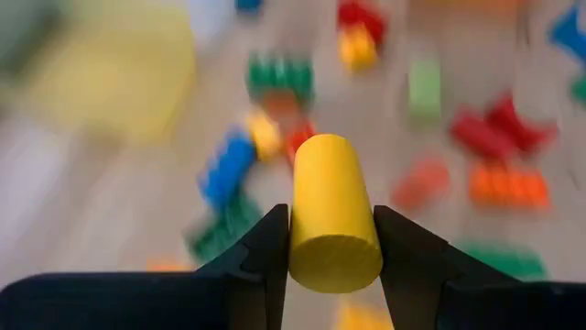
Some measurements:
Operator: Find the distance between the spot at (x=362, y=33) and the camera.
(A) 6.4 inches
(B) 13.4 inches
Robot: B
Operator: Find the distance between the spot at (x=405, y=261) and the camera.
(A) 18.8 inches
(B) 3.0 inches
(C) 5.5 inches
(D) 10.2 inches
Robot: B
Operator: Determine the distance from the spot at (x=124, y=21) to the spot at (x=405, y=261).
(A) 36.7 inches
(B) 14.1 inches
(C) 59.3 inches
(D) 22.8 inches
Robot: B
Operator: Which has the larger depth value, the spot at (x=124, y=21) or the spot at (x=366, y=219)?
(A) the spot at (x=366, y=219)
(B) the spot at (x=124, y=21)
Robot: B
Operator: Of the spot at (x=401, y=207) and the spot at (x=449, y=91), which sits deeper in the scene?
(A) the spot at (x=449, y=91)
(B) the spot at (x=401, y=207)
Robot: A
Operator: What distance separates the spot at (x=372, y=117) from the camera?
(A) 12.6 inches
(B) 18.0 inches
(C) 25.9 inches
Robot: A
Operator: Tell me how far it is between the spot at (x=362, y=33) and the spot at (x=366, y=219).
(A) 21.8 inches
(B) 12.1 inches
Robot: B
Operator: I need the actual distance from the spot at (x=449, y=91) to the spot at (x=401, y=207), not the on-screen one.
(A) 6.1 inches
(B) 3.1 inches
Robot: A
